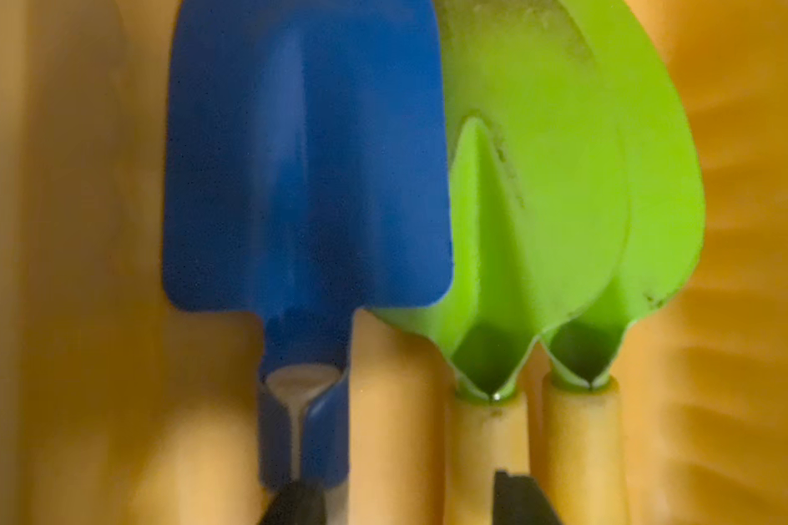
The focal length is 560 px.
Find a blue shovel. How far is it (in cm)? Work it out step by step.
Pixel: (304, 204)
Endpoints: (163, 268), (451, 268)
Size in the image = 451 - 163 = 288 px
True size ~ 5.9 cm
Distance = focal length * true size / size in the image = 560 * 5.9 / 288 = 11.5 cm
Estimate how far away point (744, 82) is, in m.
0.148
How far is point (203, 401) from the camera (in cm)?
12.3
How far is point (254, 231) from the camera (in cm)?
11.5
